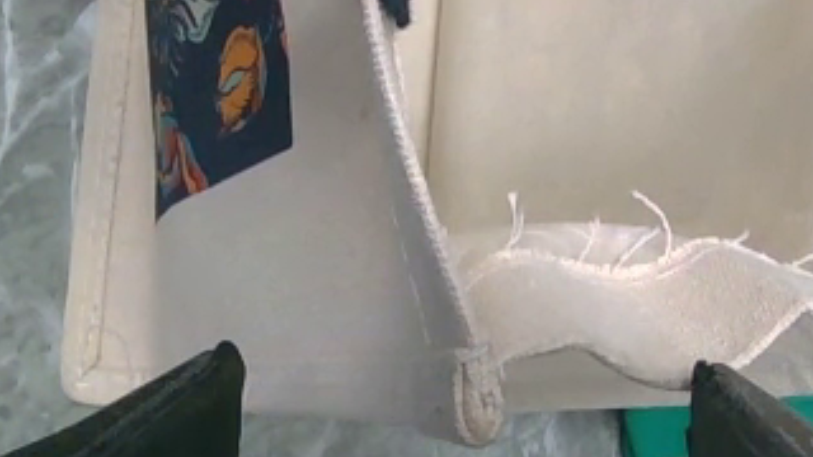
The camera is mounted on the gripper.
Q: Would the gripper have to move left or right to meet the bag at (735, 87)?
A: right
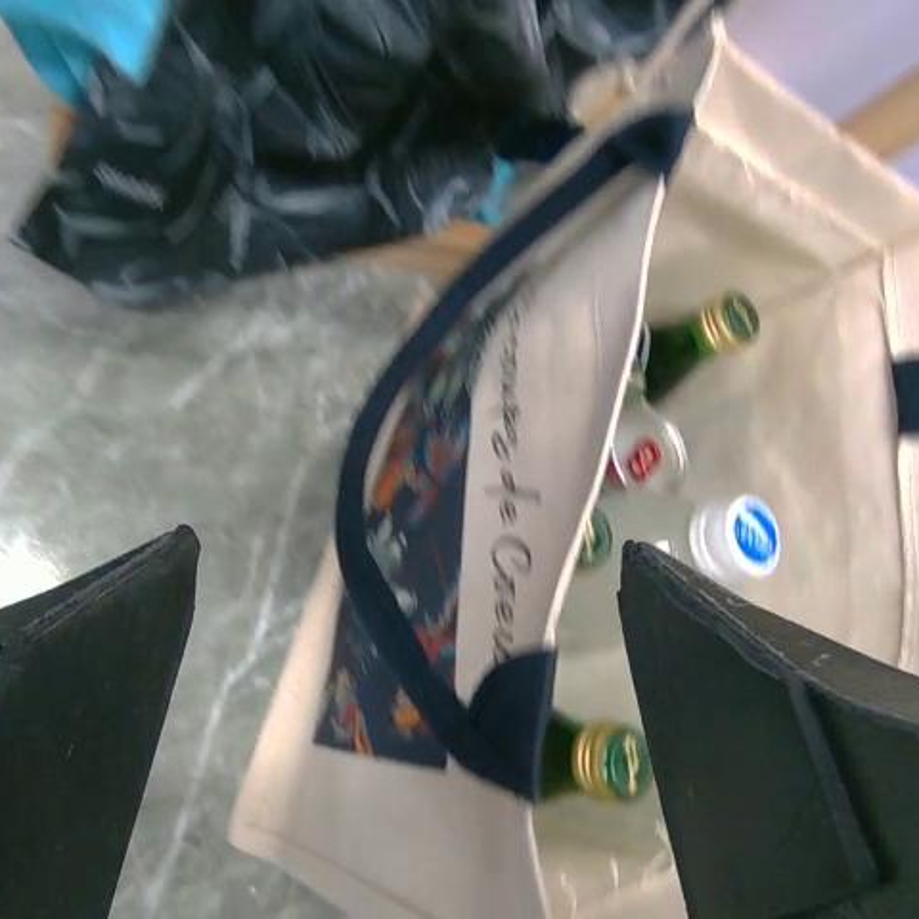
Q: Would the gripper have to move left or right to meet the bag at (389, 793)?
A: left
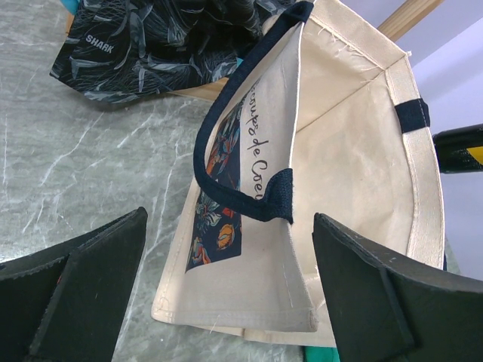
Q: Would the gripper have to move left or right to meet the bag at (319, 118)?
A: right
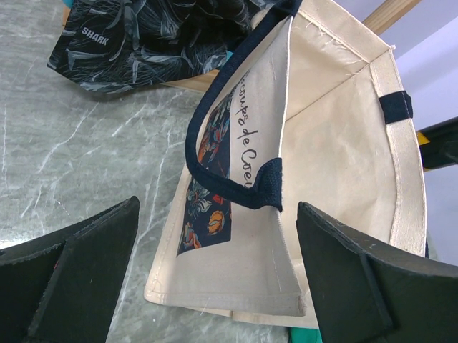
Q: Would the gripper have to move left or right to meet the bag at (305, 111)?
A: right
